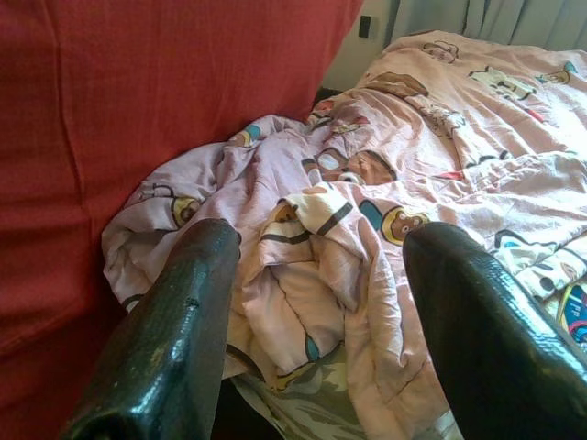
point 75,39 vs point 139,197 nearer camera ... Point 75,39.
closest to lens, point 450,245 or point 253,111 ... Point 450,245.
depth difference (point 529,135 farther than point 427,335) ... 712 mm.
point 253,111 / point 450,245 distance ... 622 mm.
